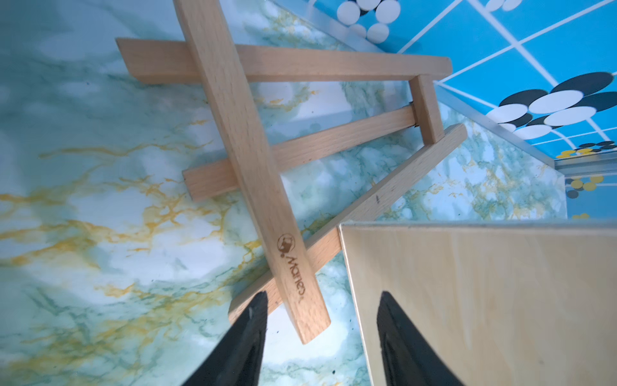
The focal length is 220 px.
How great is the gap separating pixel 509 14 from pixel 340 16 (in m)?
0.17

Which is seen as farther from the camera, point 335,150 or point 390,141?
point 390,141

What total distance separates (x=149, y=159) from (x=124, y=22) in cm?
8.1

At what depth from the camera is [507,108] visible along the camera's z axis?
0.35 meters

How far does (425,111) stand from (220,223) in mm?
216

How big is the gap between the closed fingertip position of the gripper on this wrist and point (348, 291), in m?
0.10

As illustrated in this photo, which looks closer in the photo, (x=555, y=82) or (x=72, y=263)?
(x=72, y=263)

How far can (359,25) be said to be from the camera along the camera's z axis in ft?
0.78

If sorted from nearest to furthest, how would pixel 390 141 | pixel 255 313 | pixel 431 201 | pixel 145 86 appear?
pixel 255 313
pixel 145 86
pixel 390 141
pixel 431 201

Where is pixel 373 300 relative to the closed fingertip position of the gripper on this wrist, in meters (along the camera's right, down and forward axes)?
(0.038, 0.027, 0.054)

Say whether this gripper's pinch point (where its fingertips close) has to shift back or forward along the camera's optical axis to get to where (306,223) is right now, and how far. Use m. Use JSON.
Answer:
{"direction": "forward", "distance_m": 0.081}

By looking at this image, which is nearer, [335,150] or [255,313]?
[255,313]

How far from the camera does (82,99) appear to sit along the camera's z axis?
0.12m

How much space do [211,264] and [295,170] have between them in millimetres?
86

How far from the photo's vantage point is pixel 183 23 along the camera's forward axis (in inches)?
4.44

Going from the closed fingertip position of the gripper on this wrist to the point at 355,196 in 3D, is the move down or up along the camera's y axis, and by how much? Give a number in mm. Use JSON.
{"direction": "up", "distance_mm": 38}

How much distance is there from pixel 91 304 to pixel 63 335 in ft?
0.05

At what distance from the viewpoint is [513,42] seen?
242mm

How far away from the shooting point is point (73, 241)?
0.12m

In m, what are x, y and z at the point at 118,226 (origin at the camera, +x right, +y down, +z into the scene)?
(-0.115, 0.024, 0.123)

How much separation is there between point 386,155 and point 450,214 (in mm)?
116

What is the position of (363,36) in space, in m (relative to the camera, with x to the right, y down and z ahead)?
(0.051, -0.157, 0.250)

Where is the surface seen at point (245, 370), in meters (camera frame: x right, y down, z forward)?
(-0.026, 0.062, 0.075)

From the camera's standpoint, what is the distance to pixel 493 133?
1.091ft

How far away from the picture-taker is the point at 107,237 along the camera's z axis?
121 mm

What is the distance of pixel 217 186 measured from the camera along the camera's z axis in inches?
5.33

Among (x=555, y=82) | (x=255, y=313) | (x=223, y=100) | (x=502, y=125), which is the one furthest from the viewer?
(x=502, y=125)
